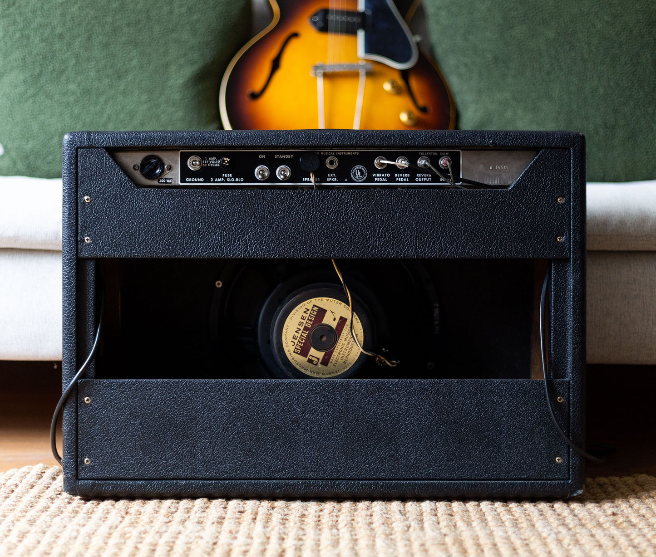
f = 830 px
The distance from the camera to the lower back panel at (318, 430) is 99 centimetres.
The picture puts the guitar bridge at (340, 68) at a depth of 145 centimetres.
The camera's distance to the guitar f-hole at (273, 68) comes out to 146 centimetres.
Pixel (504, 310) is at a depth of 120 centimetres.
Depth comparison of pixel (536, 75) and pixel (542, 170): the farther is pixel (536, 75).
In this image, the depth of pixel (175, 267) is roughly 122 centimetres.
distance from the lower back panel at (318, 430) to the guitar f-hole at (273, 68) is roughly 73 centimetres
